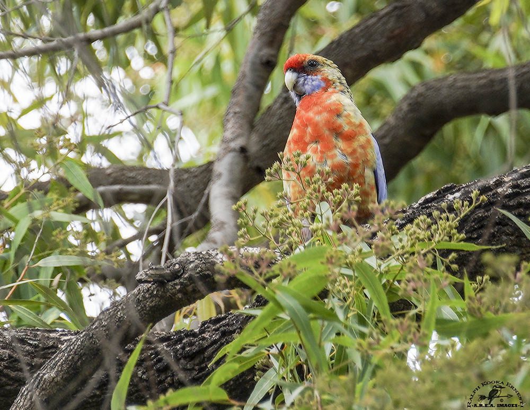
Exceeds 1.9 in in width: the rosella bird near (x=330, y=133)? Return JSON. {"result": true}
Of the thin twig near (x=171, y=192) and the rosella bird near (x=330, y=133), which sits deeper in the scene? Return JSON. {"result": "rosella bird"}
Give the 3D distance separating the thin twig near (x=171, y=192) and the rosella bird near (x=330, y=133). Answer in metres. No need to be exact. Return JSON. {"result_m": 0.31}
